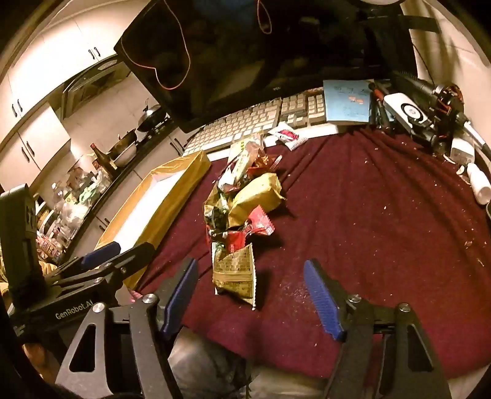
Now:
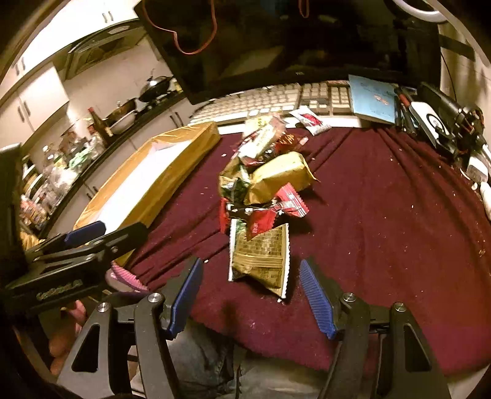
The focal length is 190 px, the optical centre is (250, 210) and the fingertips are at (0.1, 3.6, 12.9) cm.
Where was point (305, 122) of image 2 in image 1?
[283, 139]
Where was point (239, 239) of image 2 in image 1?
[215, 260]
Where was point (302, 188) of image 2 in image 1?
[274, 207]
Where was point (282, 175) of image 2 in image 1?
[253, 198]
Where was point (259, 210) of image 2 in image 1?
[232, 233]
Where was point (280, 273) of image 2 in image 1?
[250, 286]
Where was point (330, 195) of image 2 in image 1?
[301, 209]
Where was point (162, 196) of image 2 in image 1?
[161, 226]
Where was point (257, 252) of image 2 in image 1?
[227, 270]
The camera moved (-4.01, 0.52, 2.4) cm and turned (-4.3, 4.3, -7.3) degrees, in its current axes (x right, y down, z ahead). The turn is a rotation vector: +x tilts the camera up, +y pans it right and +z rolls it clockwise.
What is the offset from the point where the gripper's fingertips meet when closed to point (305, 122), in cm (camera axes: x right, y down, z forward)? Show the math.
In image 1: (283, 139)
Lens distortion: too large to triangulate
Estimated depth ≈ 28.1 cm
Right of the camera ≈ 9.2 cm
Down from the camera ≈ -14.7 cm
Offset = (right, down, depth) − fingertips = (9.2, -14.7, 28.1) − (0.1, 3.6, 12.9) = (9.1, -18.3, 15.2) cm
Is that point where the fingertips would close? no
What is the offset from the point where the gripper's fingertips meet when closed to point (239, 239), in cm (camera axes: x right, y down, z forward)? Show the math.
In image 1: (215, 260)
Lens distortion: small
Without the rotation = (215, 260) rotated by (4.3, -4.3, 7.3) degrees = (196, 240)
Disparity in x = 196 − 239 = -43 px
Pixels from centre = 196 − 250 = -54 px
Depth = (focal length × move right − pixels from centre × move ahead) / disparity = (190 × (-4.01) − (-54) × 2.4) / (-43) = (-761.9 − (-129.6)) / (-43) = -632.3 / (-43) = 14.7 cm
Right of the camera = (x − centre x) × depth / focal length = (239 − 250) × 14.7 / 190 = -0.9 cm
Down from the camera = (y − centre y) × depth / focal length = (239 − 210) × 14.7 / 190 = 2.2 cm
Offset = (right, down, depth) − fingertips = (-0.9, 2.2, 14.7) − (0.1, 3.6, 12.9) = (-1.0, -1.4, 1.8) cm
Is that point where the fingertips would close? no
